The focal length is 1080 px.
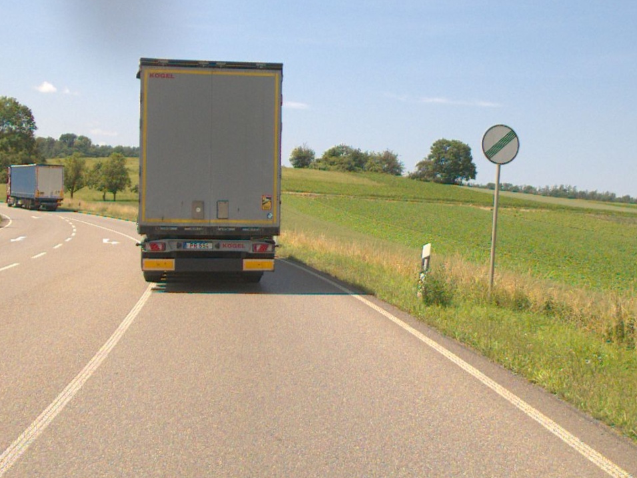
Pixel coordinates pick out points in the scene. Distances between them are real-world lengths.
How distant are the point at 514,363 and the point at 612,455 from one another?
12.2 ft

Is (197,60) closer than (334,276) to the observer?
Yes

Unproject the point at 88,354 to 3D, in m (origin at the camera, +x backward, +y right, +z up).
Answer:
(-11.15, -2.38, -1.14)

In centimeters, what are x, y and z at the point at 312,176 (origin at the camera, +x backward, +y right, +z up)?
(-1884, -11, 104)

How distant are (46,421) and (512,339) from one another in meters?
6.08

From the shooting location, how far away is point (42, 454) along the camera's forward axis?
6710mm

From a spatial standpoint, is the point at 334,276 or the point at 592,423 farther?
the point at 334,276

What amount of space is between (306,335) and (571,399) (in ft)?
15.4

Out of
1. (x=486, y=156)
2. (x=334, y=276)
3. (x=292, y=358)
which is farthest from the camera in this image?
(x=334, y=276)

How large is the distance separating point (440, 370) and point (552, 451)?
3.46 meters

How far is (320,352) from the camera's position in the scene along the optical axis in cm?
1172

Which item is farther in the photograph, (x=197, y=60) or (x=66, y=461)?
(x=197, y=60)

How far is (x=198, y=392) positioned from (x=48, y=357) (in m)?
2.60

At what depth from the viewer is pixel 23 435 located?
23.7 feet

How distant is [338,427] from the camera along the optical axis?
24.9 feet

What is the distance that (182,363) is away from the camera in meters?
10.7

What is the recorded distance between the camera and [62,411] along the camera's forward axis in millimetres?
8113

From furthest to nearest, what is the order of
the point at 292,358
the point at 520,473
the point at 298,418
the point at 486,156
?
the point at 486,156, the point at 292,358, the point at 298,418, the point at 520,473

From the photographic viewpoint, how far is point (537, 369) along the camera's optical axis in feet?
33.7

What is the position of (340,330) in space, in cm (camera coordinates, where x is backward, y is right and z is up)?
(-1369, 28, -111)

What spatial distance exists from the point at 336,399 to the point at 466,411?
1101mm

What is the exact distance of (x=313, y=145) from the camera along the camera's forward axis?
19.0 m

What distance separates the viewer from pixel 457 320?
14.2 meters
